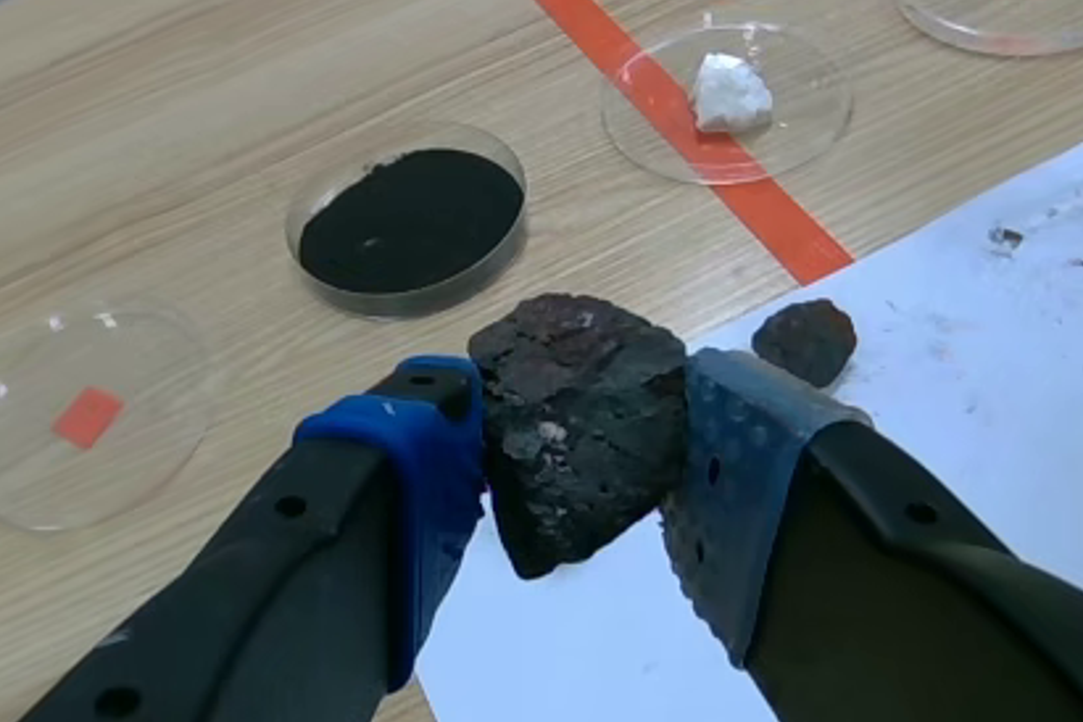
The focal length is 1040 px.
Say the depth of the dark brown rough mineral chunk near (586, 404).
about 12 cm
